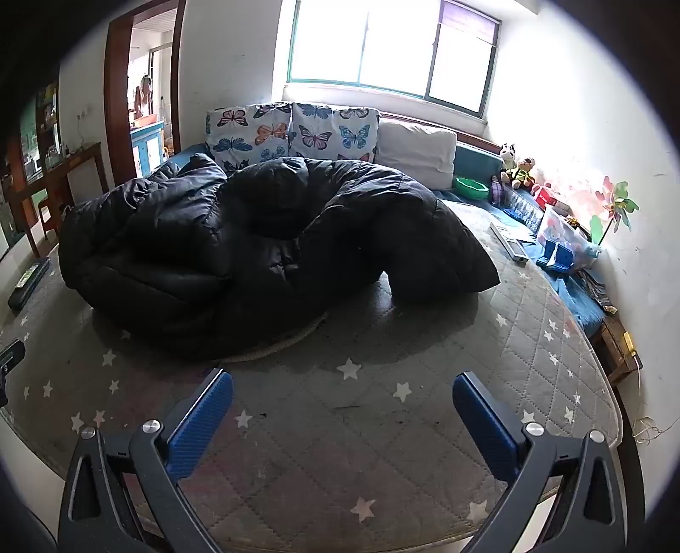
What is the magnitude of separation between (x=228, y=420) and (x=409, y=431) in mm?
146

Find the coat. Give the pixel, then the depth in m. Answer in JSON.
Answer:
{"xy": [255, 242], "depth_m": 0.251}

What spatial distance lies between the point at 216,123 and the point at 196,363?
5.137 ft

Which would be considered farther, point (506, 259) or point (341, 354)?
point (506, 259)

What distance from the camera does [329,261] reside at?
0.234 metres

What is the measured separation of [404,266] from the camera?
0.834 feet

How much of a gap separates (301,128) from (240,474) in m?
1.523

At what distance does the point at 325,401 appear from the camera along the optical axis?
199 millimetres

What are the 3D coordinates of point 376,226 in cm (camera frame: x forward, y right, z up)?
(24.2, 3.1, 6.2)

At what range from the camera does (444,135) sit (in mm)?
1228

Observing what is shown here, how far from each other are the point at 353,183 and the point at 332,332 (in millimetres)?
158

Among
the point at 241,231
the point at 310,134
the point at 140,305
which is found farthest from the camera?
the point at 310,134

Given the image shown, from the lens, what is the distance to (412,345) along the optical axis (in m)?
0.252

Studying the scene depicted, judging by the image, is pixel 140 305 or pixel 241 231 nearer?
pixel 140 305

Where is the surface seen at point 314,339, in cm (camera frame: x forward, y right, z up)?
(24.5, -2.8, -4.6)

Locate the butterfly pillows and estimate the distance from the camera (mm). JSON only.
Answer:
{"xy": [293, 131], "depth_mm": 1249}

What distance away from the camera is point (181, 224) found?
0.197 meters

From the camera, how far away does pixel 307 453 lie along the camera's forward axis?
6.48 inches

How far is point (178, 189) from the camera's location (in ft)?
0.672
